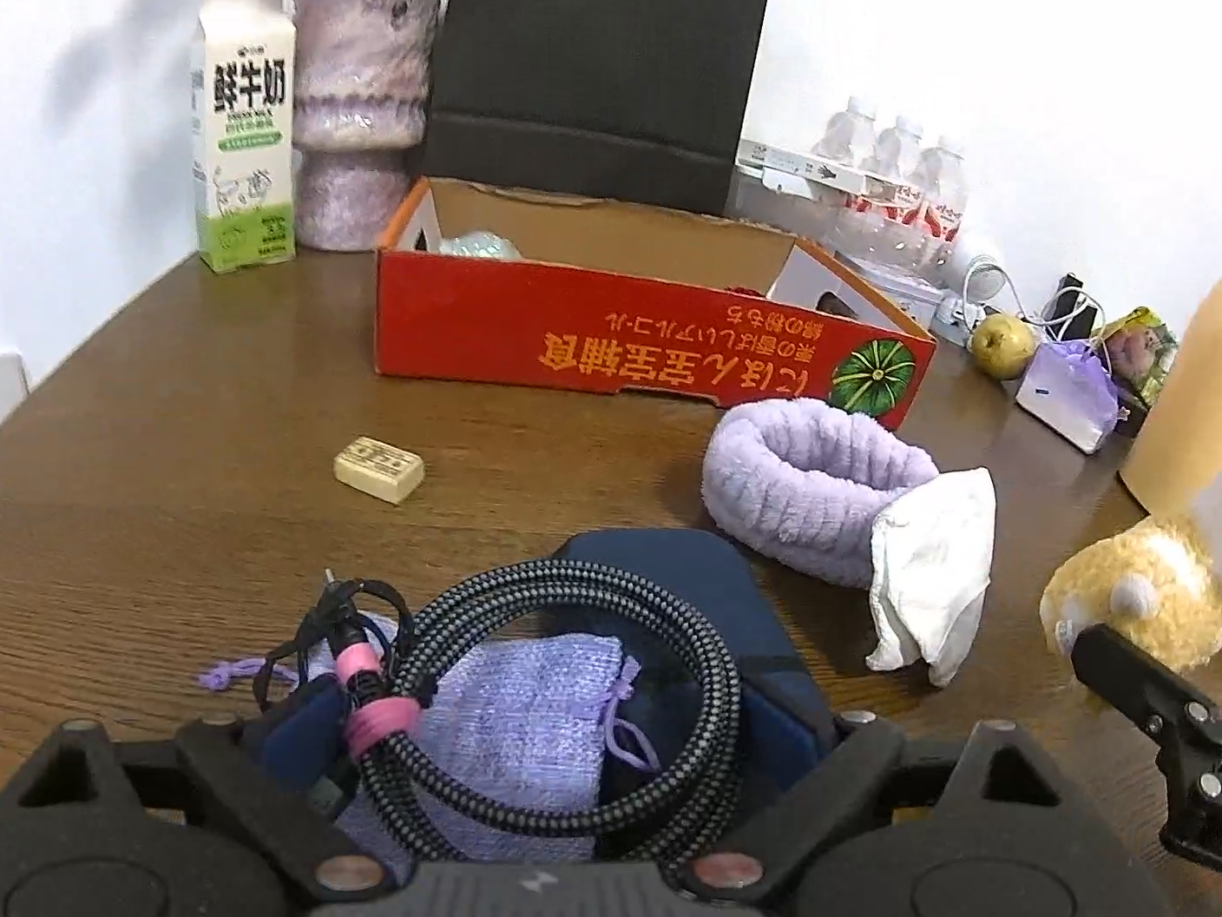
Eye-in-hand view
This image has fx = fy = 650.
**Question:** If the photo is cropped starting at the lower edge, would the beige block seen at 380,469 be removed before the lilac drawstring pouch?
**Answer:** no

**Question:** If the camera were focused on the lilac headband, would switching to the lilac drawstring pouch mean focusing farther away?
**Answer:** no

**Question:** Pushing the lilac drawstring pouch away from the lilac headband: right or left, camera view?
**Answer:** left

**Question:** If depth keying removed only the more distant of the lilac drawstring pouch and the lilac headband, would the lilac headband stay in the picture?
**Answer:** no

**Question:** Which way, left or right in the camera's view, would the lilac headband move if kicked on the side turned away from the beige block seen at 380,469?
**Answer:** left

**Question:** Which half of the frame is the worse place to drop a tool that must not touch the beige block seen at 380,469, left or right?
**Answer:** left

